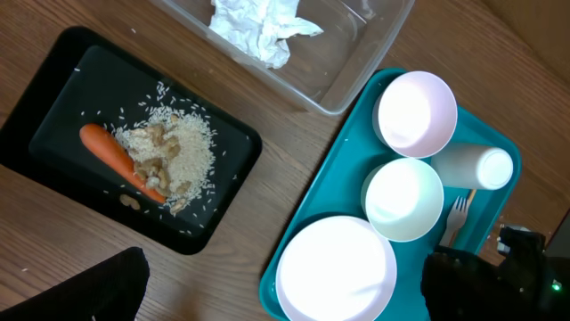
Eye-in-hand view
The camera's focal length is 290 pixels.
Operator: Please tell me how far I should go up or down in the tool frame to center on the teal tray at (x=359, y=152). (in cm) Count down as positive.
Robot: 11.0
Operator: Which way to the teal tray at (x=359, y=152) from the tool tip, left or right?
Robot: right
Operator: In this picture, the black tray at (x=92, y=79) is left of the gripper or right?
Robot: left
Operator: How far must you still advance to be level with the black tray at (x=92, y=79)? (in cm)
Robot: 30.8
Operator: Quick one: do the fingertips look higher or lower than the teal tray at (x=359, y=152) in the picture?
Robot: lower
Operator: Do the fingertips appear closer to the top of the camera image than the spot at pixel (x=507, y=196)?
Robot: no
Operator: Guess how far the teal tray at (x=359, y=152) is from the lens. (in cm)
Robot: 44.0
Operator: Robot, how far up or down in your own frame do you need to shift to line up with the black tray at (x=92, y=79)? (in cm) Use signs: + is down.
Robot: -0.4
